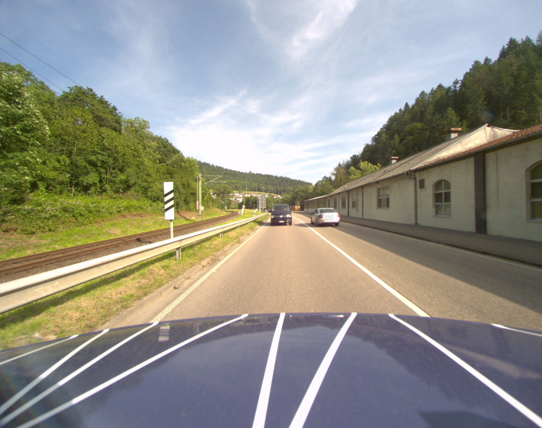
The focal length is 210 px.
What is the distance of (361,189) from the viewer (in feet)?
80.1

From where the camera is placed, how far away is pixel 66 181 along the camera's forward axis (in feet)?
99.1

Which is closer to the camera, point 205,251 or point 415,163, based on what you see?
point 205,251

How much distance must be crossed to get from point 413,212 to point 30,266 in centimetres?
1921

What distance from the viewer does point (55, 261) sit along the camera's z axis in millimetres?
8129

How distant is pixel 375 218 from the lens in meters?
20.5

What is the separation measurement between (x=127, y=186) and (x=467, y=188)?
45.8m

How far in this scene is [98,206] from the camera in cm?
2142

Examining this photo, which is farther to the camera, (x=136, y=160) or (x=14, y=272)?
(x=136, y=160)

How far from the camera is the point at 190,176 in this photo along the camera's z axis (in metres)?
45.6

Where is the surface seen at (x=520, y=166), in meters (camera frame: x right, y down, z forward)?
(9.62, -1.81, 7.48)

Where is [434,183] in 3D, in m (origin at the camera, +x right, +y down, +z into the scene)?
(10.01, -1.86, 12.22)

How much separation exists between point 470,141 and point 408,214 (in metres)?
6.48

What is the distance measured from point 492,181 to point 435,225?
426cm

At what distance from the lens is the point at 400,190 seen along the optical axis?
15.8 m

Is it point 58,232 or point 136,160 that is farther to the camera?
point 136,160

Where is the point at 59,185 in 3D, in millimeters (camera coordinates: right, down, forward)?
(-30683, -4311, 32798)

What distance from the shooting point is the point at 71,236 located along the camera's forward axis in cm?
1620

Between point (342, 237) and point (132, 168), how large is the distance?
38425mm

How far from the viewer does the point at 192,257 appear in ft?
22.1

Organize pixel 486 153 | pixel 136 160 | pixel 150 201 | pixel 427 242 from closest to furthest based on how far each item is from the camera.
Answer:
pixel 427 242 → pixel 486 153 → pixel 150 201 → pixel 136 160

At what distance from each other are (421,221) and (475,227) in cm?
402

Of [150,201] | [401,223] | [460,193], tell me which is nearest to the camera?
[460,193]
